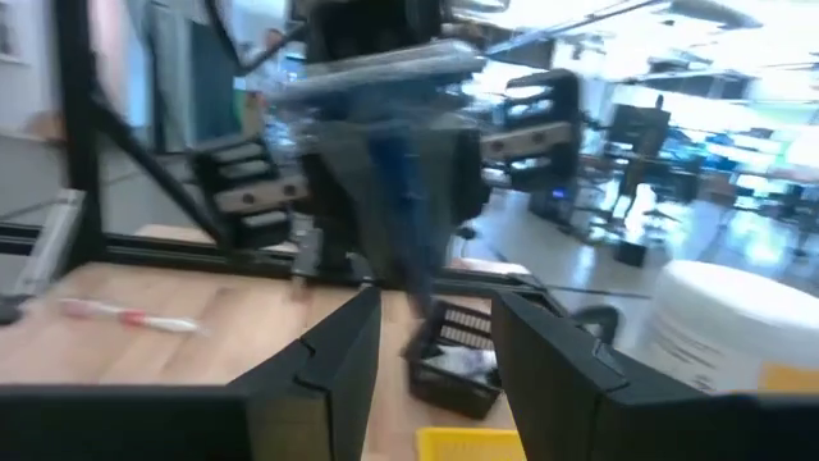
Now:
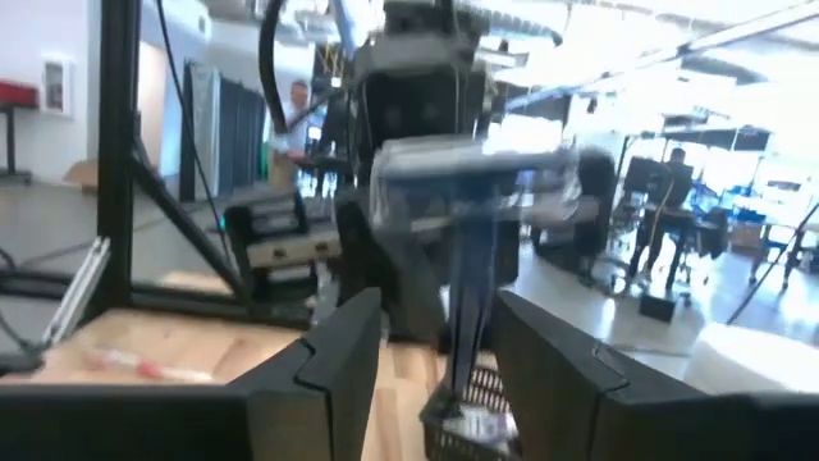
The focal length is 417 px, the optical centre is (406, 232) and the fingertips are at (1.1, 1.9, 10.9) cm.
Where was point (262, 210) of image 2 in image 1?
[230, 156]
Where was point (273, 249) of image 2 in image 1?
[242, 194]
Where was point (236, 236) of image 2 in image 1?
[204, 182]
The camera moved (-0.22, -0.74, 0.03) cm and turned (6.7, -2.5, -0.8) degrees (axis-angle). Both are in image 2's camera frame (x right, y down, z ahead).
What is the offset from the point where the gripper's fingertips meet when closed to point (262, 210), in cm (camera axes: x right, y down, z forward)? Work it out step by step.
Match in image 1: (230, 156)
Lens distortion: small
Corrected for the turn = (230, 156) rotated by (-6.7, 2.5, 0.8) degrees = (254, 204)
Parallax in x = 254 − 262 = -8 px, too small to triangulate
Estimated depth ≈ 19.3 cm
Right of the camera = (x − centre x) × depth ÷ focal length = (262 − 406) × 19.3 ÷ 417 = -6.7 cm
Down from the camera = (y − centre y) × depth ÷ focal length = (210 − 232) × 19.3 ÷ 417 = -1.0 cm
From the fingertips = (right, down, depth) − fingertips = (-6.7, -1.0, 19.3) − (1.1, 1.9, 10.9) = (-7.8, -2.9, 8.4) cm
If I closed now, would that point be between the fingertips? no
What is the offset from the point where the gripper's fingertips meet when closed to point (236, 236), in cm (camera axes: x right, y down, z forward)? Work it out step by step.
Match in image 1: (204, 182)
Lens distortion: small
Corrected for the turn = (204, 182) rotated by (-6.7, 2.5, 0.8) degrees = (228, 229)
Parallax in x = 228 − 236 = -8 px, too small to triangulate
Estimated depth ≈ 18.8 cm
Right of the camera = (x − centre x) × depth ÷ focal length = (236 − 406) × 18.8 ÷ 417 = -7.7 cm
Down from the camera = (y − centre y) × depth ÷ focal length = (236 − 232) × 18.8 ÷ 417 = 0.2 cm
From the fingertips = (right, down, depth) − fingertips = (-7.7, 0.2, 18.8) − (1.1, 1.9, 10.9) = (-8.8, -1.7, 7.9) cm
If I closed now, would that point be between the fingertips? no
